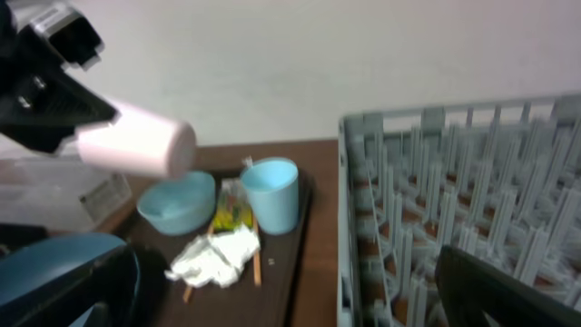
Report the depth value at point <262, 307>. (Unit: inches)
12.5 in
Estimate the distance from the camera to point <315, 144>. (Unit: inches)
25.0 in
Please report the distance between the lens and point <393, 69>. (Unit: inches)
21.6 in
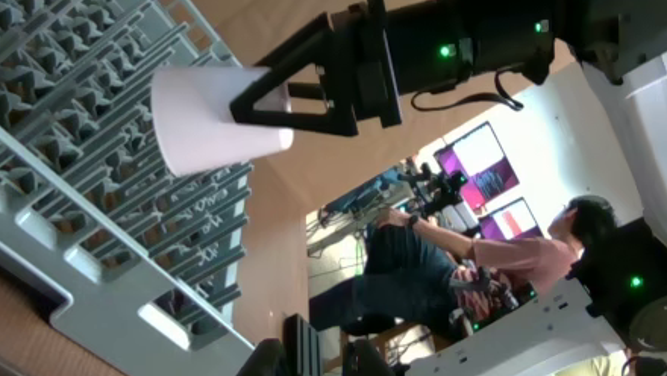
Report the depth value at point <132, 52>. (Unit: inches)
25.3 in
Estimate the distance from the camera to point <38, 329>. (Unit: inches)
13.8 in
Please report the distance between the lens and point <640, 232>. (Unit: inches)
16.9 in
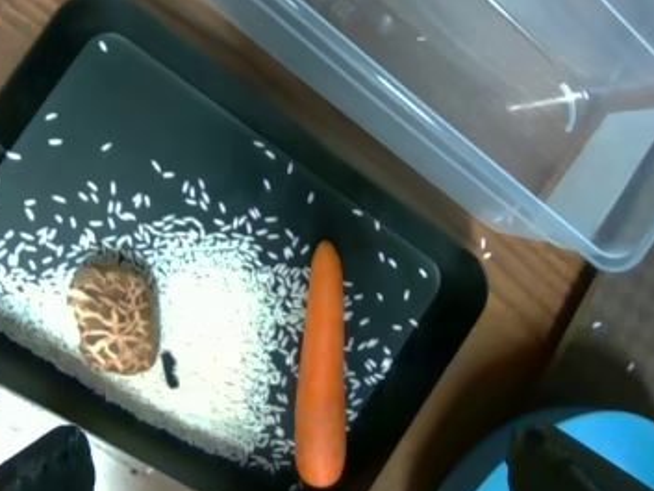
Report the depth value at point <614, 390>. (Unit: inches)
16.6 in
Estimate the distance from the camera to point <623, 332>. (Unit: inches)
16.5 in
Please report the distance between the lens and point <447, 258>. (Unit: inches)
14.6 in
